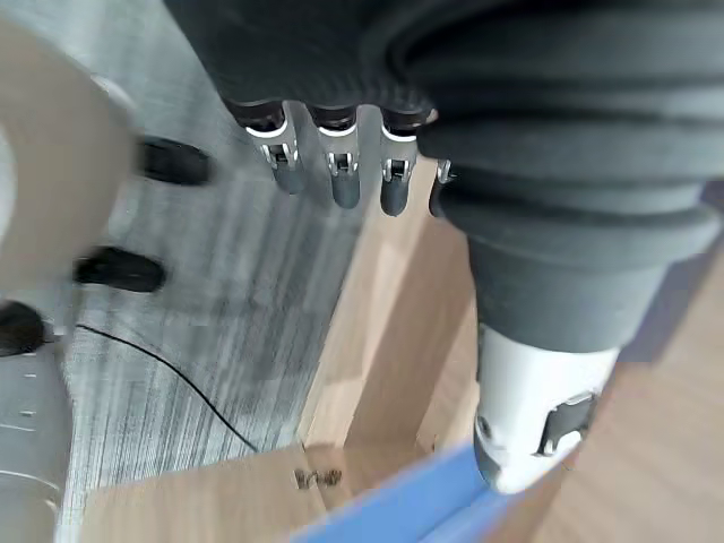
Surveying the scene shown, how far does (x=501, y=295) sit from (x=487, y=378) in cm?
1.8

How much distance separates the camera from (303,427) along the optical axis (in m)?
0.851

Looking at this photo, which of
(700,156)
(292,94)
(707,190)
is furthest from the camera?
(707,190)

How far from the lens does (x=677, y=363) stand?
0.528m

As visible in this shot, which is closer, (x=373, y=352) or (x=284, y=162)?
(x=284, y=162)

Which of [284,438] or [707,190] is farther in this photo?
[284,438]

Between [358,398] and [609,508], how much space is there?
50.6 cm

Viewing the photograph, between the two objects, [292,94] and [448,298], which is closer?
[292,94]

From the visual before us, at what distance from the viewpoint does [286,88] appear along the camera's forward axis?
0.080 meters

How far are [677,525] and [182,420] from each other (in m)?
0.893

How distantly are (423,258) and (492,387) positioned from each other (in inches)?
27.89

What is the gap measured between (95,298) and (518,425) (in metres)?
0.746

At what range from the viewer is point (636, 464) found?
22.92 inches

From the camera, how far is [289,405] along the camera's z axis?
2.802ft

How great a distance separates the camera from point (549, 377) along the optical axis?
0.058 m

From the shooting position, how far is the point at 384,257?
0.734 metres

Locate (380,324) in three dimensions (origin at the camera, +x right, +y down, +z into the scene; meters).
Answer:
(0.023, 0.073, 0.787)

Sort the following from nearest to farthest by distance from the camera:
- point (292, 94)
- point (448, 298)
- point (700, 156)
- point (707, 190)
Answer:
point (700, 156) → point (292, 94) → point (707, 190) → point (448, 298)

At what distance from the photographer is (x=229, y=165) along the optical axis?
2.030 ft

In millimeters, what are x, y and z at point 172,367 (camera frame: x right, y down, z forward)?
(-395, 152, 716)

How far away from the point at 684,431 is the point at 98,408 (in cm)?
100.6

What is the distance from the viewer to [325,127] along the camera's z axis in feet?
0.481

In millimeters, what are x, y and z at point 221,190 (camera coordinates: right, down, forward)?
(-262, -177, 630)
